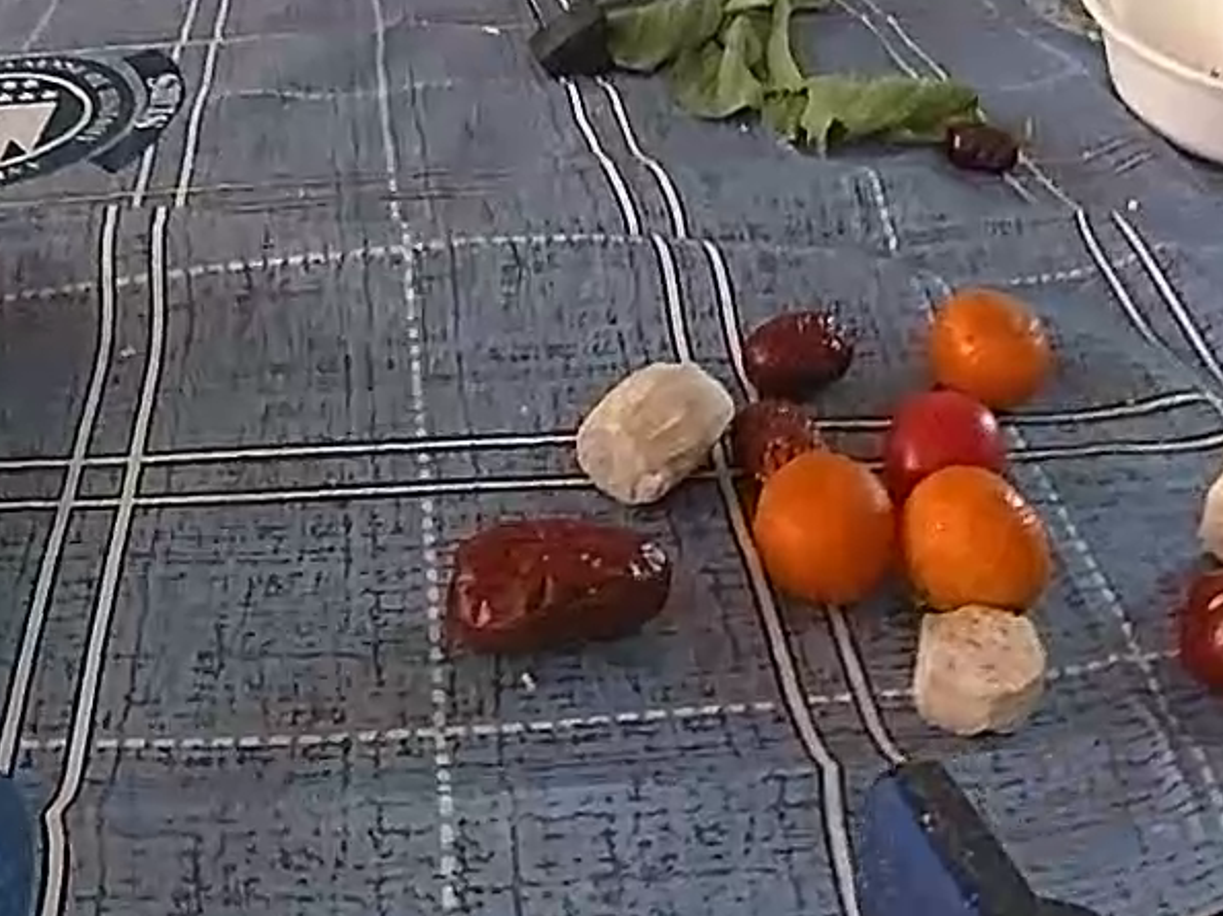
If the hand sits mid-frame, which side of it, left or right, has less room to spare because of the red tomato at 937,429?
right

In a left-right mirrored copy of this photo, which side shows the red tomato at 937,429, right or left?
left

